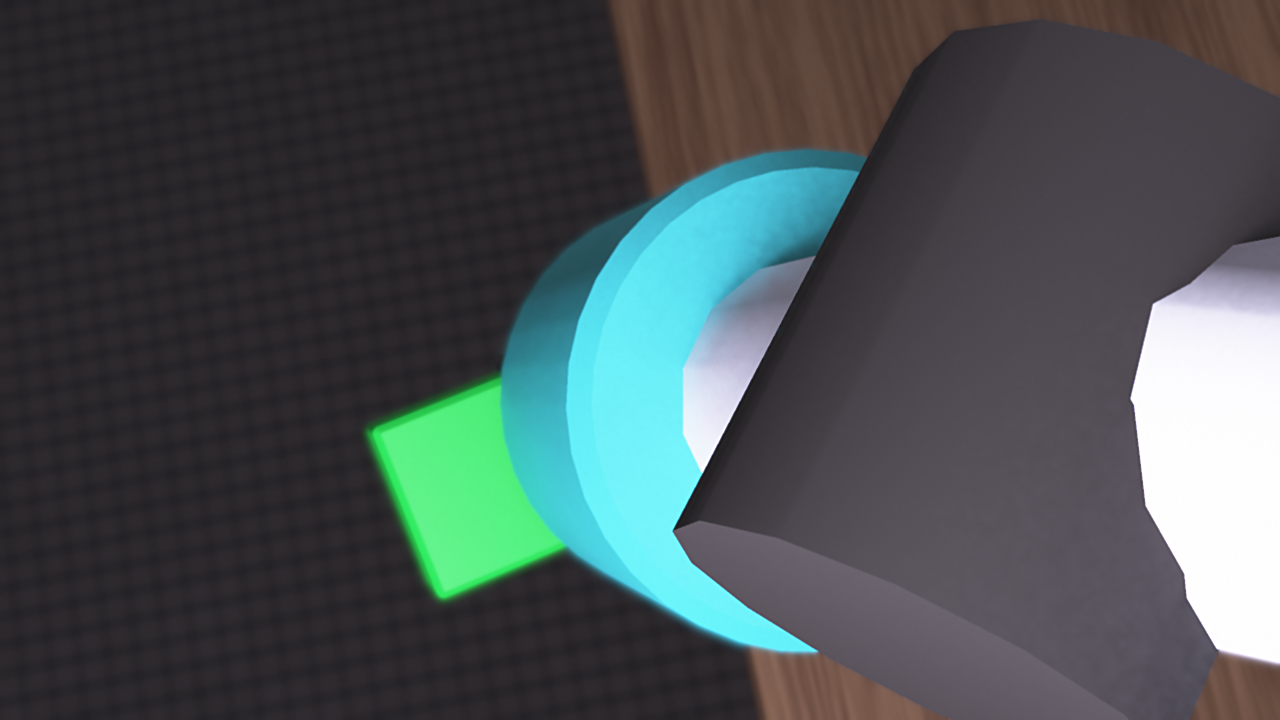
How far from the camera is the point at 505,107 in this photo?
1470mm

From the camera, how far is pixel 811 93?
682 millimetres

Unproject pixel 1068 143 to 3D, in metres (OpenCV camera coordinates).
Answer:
(0.040, -0.020, 0.164)

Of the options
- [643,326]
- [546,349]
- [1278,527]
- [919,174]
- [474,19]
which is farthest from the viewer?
[474,19]

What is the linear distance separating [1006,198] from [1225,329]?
0.076ft

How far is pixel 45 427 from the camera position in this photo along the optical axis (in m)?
1.393

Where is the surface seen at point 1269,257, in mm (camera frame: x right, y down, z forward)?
(56, -9, 158)

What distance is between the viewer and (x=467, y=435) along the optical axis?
0.317m

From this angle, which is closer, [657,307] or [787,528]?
[787,528]

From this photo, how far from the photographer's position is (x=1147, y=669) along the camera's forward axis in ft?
0.508

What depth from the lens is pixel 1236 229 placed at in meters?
0.161

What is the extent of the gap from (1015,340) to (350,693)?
4.030 feet

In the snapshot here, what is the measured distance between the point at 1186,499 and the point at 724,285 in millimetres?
104

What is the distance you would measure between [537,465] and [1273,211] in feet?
0.476

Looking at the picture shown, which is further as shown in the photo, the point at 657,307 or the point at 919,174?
the point at 657,307

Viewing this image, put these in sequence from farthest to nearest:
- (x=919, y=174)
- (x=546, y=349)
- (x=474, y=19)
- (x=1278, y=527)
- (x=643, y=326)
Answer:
(x=474, y=19)
(x=546, y=349)
(x=643, y=326)
(x=919, y=174)
(x=1278, y=527)

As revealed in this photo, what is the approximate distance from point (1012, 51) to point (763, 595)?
0.061 m

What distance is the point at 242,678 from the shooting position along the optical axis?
133.6cm

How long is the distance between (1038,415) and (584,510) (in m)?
0.108

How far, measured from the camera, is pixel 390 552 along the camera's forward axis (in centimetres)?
136.4

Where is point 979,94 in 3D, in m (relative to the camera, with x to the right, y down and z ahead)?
(0.033, -0.026, 0.172)

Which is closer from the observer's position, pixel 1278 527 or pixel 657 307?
pixel 1278 527

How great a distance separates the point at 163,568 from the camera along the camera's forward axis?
136.0 cm
